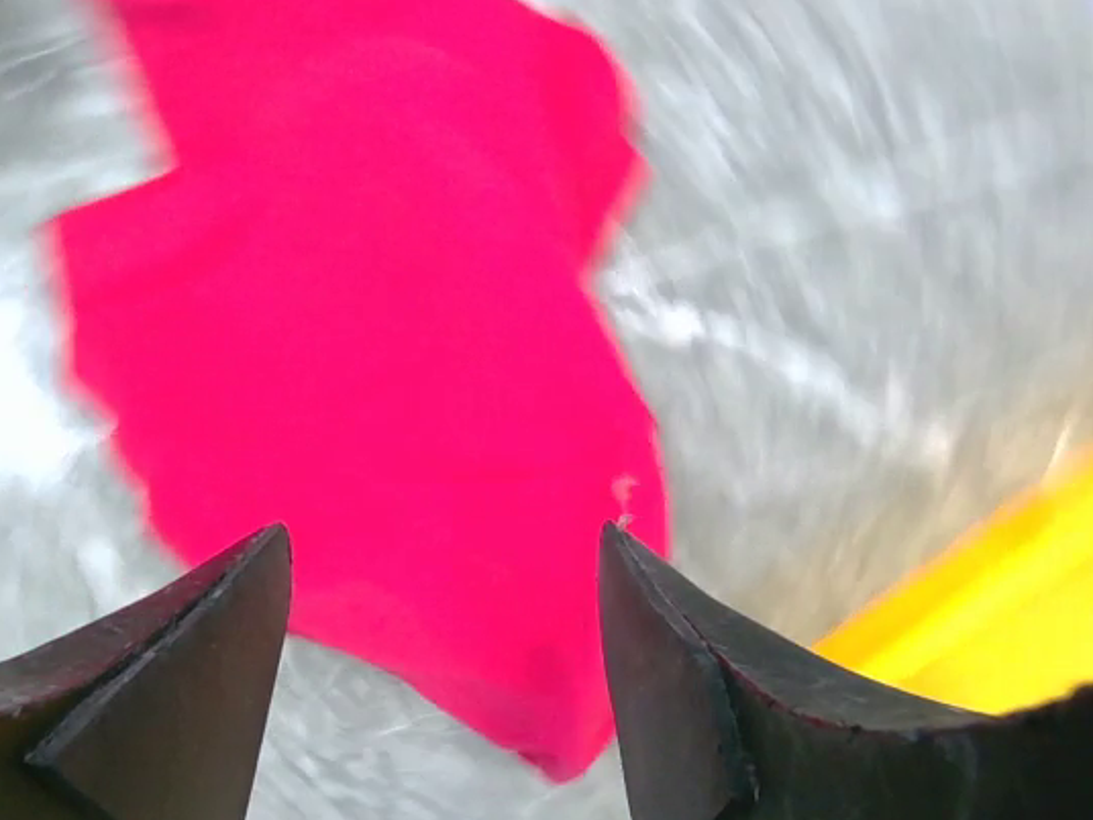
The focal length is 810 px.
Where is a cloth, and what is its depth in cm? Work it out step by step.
Pixel: (341, 339)
Edge pixels: (87, 390), (612, 346)
Size in the image = sqrt((612 - 87)^2 + (390 - 346)^2) = 527 px
True size: about 21.5 cm
Depth = focal length * true size / size in the image = 810 * 21.5 / 527 = 33.0 cm
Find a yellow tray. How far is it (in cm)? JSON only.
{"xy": [953, 625], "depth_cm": 30.7}
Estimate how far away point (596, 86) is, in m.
0.347
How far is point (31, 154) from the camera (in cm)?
31.0
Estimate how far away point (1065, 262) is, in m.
0.387
